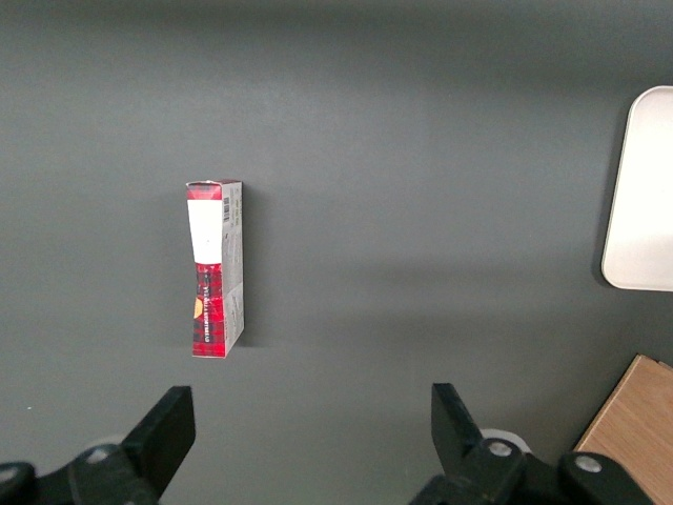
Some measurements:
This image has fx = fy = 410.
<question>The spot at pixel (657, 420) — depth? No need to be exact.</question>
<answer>Close to 52 cm.</answer>
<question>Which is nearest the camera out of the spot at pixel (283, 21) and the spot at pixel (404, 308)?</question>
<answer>Pretty sure it's the spot at pixel (283, 21).</answer>
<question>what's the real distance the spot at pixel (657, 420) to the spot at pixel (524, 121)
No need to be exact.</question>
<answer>I get 42 cm.</answer>
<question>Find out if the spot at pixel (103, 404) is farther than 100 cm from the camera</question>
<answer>no</answer>
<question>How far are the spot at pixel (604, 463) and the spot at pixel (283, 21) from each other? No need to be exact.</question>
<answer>About 53 cm apart.</answer>
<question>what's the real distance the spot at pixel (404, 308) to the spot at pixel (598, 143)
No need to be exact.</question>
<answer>About 33 cm, straight-line.</answer>
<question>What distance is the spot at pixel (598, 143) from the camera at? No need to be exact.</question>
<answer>Looks like 52 cm.</answer>
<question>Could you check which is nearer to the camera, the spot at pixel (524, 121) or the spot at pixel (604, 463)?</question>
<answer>The spot at pixel (604, 463).</answer>
